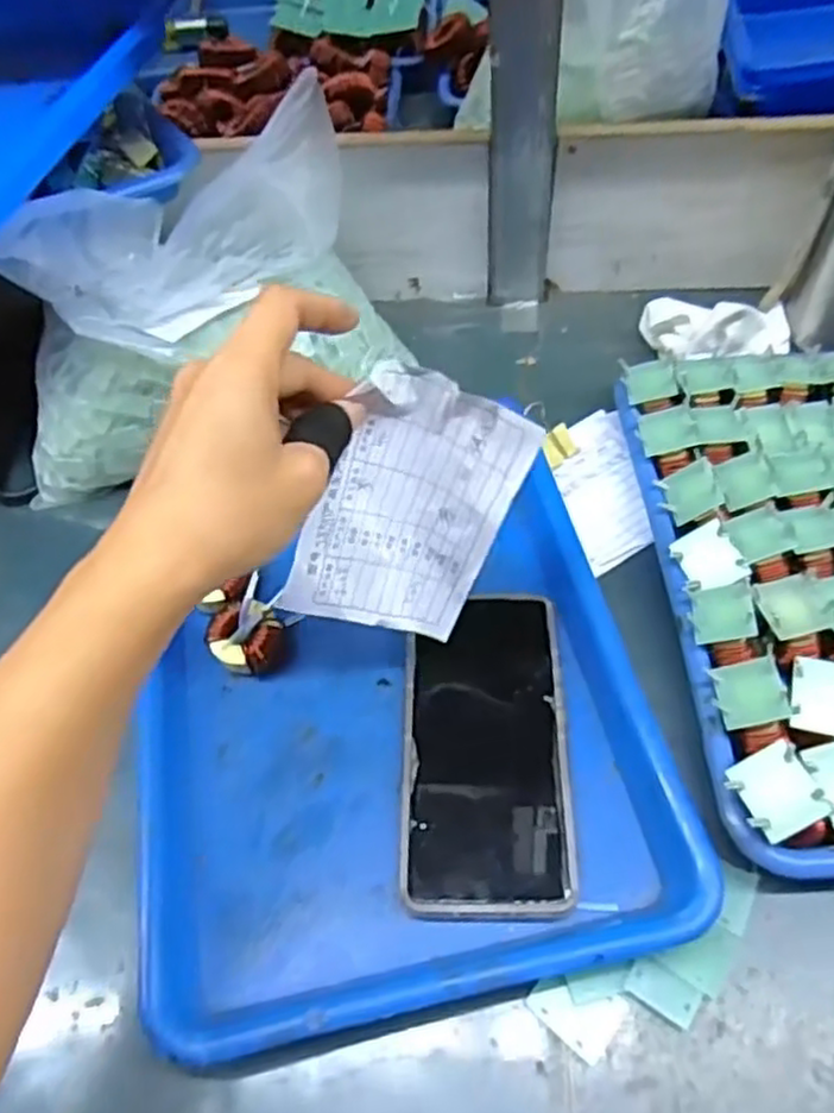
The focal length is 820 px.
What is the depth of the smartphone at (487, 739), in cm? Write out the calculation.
Opposite edges: (489, 597), (487, 920)
Actual size across the line of sight: about 16.2 cm
Size in the image = sqrt((489 - 487)^2 + (920 - 597)^2) = 323 px
Distance = focal length * actual size / size in the image = 820 * 16.2 / 323 = 41.1 cm
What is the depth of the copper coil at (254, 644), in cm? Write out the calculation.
Opposite edges: (205, 640), (287, 639)
Actual size across the line of sight: about 4.5 cm
Size in the image = sqrt((287 - 205)^2 + (640 - 639)^2) = 82 px
Distance = focal length * actual size / size in the image = 820 * 4.5 / 82 = 45.0 cm
